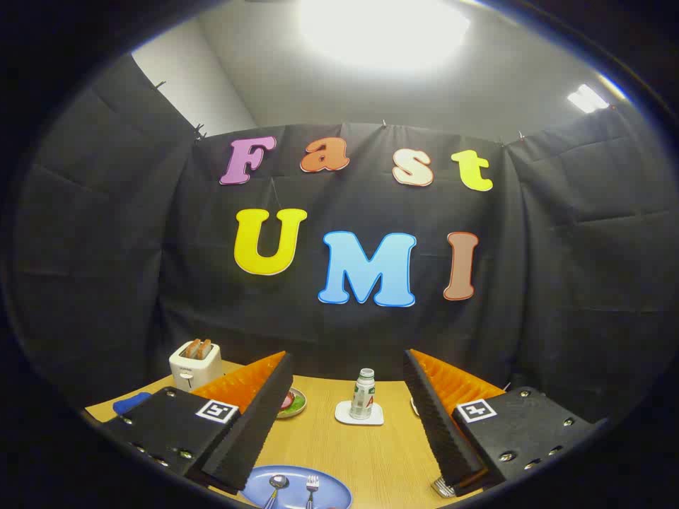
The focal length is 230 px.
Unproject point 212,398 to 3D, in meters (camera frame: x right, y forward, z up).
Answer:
(-0.064, 0.074, -0.079)

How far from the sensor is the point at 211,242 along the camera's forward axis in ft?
2.15

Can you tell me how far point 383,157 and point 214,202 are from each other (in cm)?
57.7

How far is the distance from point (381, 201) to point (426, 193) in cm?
13.9

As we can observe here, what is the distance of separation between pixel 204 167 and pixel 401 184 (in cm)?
70.7

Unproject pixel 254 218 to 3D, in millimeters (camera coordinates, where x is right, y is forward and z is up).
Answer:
(-256, 648, 124)

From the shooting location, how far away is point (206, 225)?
666 millimetres

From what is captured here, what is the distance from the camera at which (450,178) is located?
610 millimetres

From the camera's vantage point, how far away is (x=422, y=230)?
60.8 cm

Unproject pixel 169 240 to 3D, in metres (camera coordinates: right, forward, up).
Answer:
(-0.636, 0.669, 0.062)

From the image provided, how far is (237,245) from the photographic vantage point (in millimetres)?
643

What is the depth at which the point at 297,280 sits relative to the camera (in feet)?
2.05

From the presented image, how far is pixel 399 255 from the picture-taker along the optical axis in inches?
23.69

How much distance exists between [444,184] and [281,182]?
1.639 feet

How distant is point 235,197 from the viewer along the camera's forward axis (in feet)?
2.19

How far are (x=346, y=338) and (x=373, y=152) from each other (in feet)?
2.10

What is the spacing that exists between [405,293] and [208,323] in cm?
62.7

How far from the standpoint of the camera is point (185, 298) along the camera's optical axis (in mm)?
641
